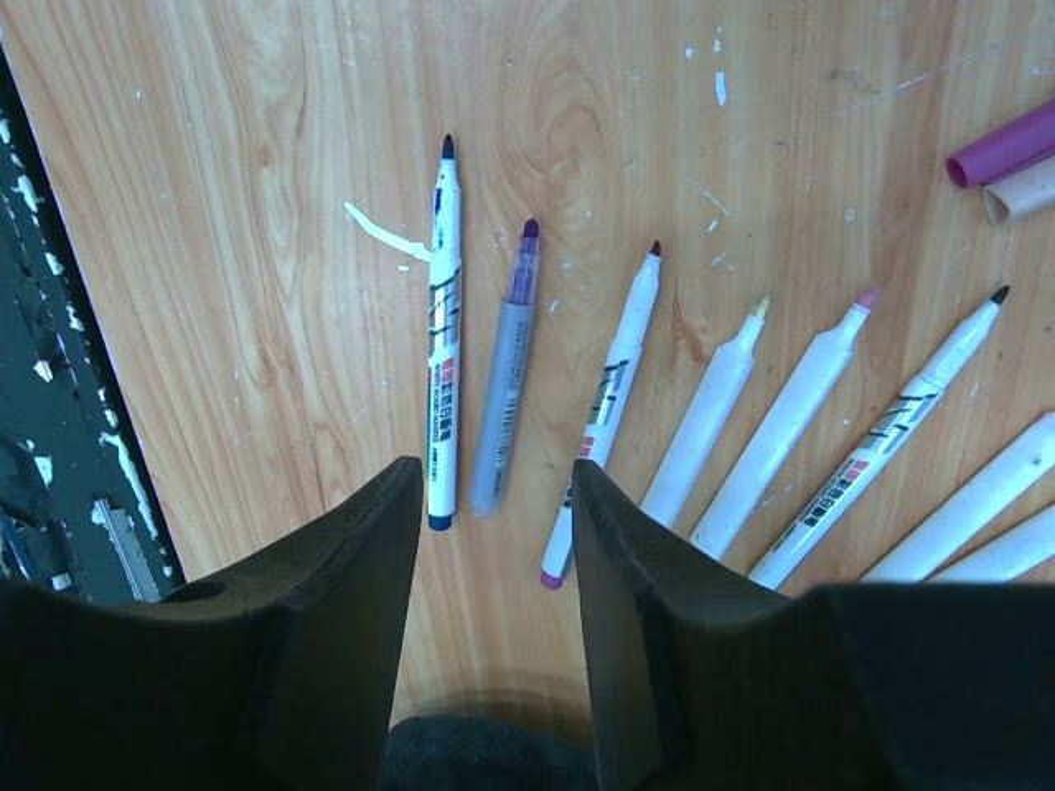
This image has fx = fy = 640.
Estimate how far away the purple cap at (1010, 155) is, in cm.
17.5
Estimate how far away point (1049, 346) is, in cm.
20.1
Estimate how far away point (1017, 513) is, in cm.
22.4
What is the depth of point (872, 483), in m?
0.224
